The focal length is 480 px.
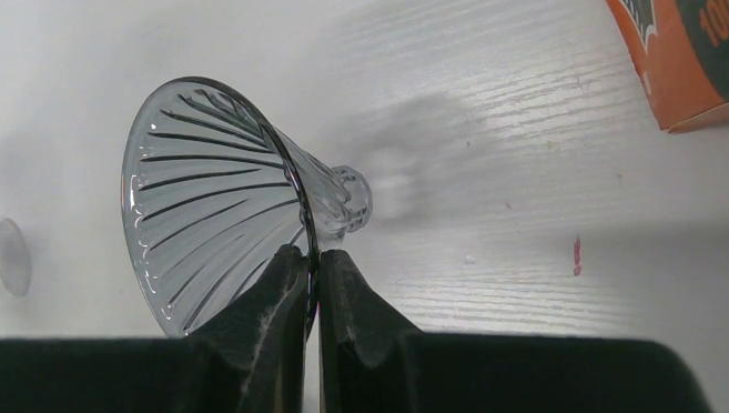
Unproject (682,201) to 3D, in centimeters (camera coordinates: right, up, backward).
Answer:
(11.8, 0.2, -18.8)

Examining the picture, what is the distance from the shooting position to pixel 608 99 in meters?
0.195

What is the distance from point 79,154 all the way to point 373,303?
0.390 m

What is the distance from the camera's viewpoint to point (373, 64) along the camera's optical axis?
0.244 m

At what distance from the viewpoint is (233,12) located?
286 millimetres

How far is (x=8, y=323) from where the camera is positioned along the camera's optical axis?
0.512 m

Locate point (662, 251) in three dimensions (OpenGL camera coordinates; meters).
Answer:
(0.114, -0.017, -0.193)

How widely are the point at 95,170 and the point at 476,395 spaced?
423 mm

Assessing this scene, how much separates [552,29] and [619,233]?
0.087 meters

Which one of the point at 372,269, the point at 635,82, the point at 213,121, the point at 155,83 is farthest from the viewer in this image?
the point at 155,83

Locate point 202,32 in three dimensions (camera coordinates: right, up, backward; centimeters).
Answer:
(-10.5, 11.3, -30.1)

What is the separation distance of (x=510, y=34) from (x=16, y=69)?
1.523ft

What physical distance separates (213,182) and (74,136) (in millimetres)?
281

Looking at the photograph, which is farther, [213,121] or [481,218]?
[481,218]

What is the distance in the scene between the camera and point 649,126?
0.190 metres

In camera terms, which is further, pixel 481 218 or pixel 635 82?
pixel 481 218

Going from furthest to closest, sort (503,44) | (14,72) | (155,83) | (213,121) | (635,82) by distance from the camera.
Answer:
(14,72) → (155,83) → (503,44) → (635,82) → (213,121)

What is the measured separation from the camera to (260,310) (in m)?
0.093

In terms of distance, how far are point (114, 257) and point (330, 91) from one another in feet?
0.818

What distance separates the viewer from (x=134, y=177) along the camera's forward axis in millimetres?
187

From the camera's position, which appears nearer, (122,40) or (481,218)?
(481,218)

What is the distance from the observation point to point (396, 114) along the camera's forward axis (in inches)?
9.47

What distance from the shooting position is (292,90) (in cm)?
27.1
